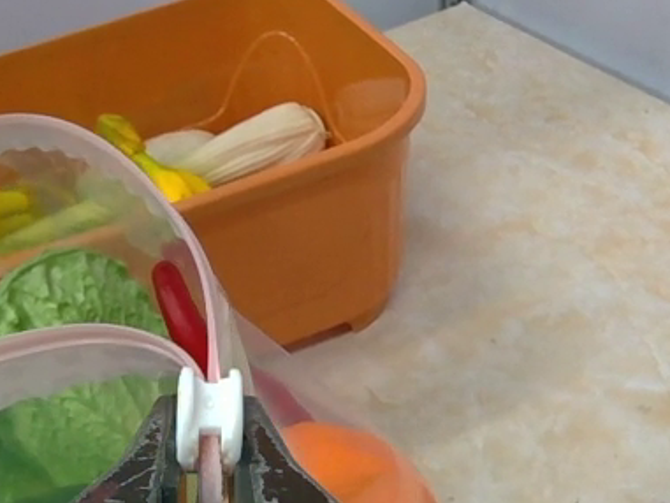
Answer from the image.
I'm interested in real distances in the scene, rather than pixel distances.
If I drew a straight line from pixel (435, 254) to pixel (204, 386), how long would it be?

49.3 centimeters.

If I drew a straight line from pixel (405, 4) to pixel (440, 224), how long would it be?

44.7 centimeters.

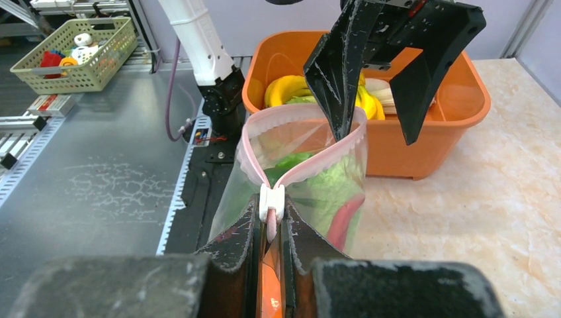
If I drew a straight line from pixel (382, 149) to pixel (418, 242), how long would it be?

16.2 centimeters.

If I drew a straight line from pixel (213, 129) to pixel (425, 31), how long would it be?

47.1 centimeters.

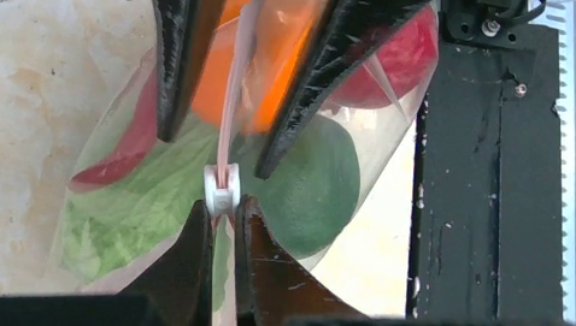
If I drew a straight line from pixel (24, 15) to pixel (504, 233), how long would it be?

37.3 centimeters.

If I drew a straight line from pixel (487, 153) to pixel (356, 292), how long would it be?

14.7 centimeters.

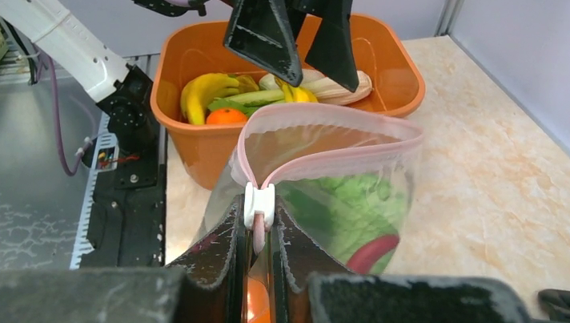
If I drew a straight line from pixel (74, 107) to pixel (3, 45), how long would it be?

33.9 centimeters.

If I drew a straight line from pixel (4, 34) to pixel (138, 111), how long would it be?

62.2 centimeters.

